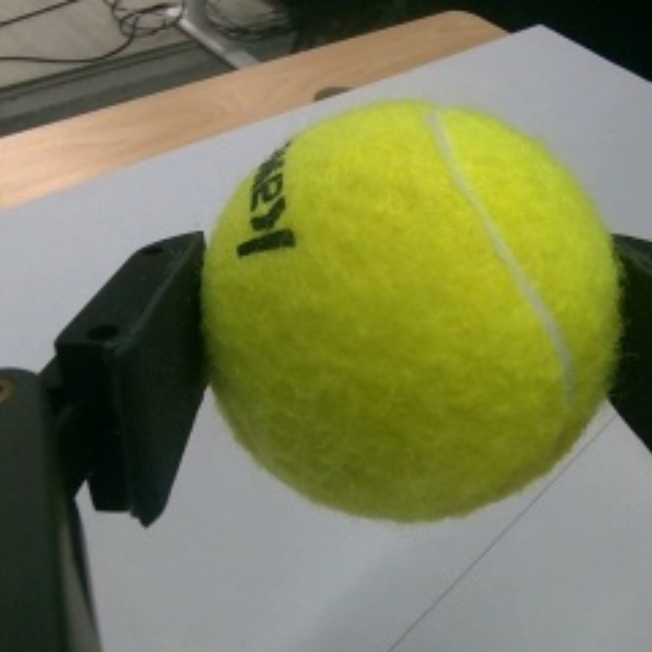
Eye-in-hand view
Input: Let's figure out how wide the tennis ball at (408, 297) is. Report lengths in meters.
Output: about 0.064 meters
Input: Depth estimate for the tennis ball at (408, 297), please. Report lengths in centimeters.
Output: about 7.7 centimeters
